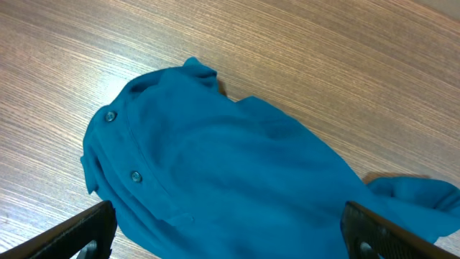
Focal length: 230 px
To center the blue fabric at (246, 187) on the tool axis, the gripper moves 1.8 centimetres to the right and 8.8 centimetres down.
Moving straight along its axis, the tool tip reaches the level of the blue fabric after 12.0 centimetres.
